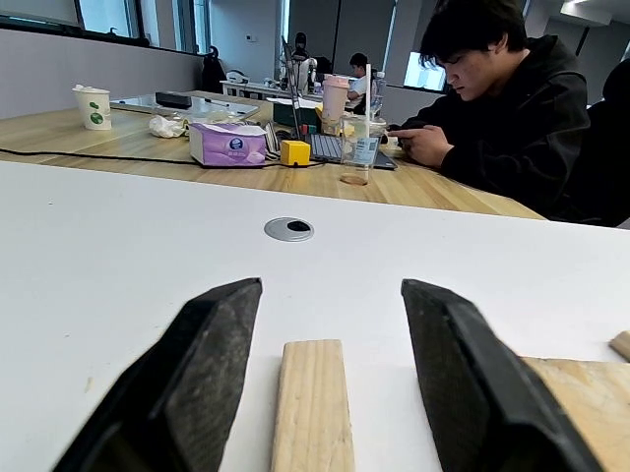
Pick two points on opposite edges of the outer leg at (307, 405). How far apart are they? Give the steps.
Real size ~ 3.5 cm
Edges: (277, 405), (348, 405)
Size in the image = 348 - 277 = 71 px
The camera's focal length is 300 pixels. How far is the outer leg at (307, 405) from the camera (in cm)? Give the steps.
Distance = focal length * real size / size in the image = 300 * 3.5 / 71 = 14.8 cm
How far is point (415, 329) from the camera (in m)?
0.086
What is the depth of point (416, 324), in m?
0.085
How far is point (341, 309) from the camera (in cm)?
24.8
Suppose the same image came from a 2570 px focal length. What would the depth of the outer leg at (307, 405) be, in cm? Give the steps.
Distance = focal length * real size / size in the image = 2570 * 3.5 / 71 = 126.7 cm
